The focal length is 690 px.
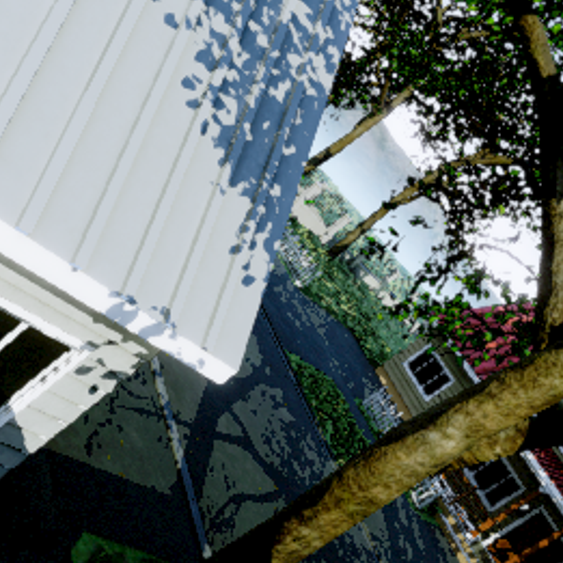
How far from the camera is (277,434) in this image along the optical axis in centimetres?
1585

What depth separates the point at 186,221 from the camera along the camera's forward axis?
17.8 feet

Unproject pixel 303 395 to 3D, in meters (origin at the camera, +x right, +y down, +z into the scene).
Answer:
(0.52, 3.11, 19.47)

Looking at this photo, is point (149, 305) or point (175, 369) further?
point (175, 369)

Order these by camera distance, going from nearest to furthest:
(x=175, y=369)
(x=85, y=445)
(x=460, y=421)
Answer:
1. (x=460, y=421)
2. (x=85, y=445)
3. (x=175, y=369)

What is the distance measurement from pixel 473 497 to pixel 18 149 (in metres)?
22.7

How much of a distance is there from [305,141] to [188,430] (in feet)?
23.8

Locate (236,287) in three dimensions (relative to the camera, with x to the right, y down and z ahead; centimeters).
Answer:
(-41, 4, 589)

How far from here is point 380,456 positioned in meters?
6.98

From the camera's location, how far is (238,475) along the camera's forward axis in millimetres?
12889

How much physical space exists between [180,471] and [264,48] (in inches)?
289

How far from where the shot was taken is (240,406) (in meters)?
15.1

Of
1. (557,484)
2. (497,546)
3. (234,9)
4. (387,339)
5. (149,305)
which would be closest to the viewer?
(149,305)

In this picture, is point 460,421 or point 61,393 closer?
point 61,393

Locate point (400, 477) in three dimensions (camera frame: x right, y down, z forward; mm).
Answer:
(1119, 1875, 6906)

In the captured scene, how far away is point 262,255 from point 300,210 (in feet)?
105

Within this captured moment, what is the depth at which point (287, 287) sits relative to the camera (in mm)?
26149

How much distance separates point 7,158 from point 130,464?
676 centimetres

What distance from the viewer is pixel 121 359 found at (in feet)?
19.8

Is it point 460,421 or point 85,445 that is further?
point 85,445

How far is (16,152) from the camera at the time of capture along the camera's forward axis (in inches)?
166

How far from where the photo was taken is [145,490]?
32.6 ft

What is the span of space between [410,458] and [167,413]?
6.14 m
